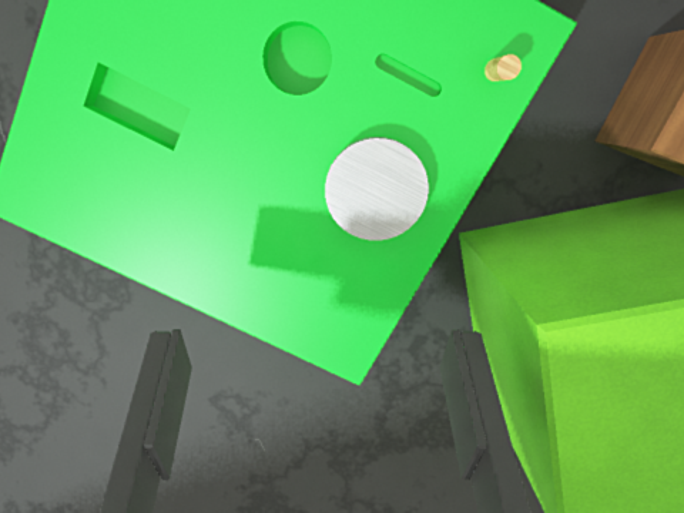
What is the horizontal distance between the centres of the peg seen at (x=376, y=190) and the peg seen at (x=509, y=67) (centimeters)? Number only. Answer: 4.4
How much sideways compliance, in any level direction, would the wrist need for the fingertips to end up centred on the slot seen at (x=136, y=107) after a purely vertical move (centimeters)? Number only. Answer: 7.6
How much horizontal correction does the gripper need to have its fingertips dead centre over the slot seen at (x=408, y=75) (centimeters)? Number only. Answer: 6.8
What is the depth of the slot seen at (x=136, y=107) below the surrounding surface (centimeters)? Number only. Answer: 0.7
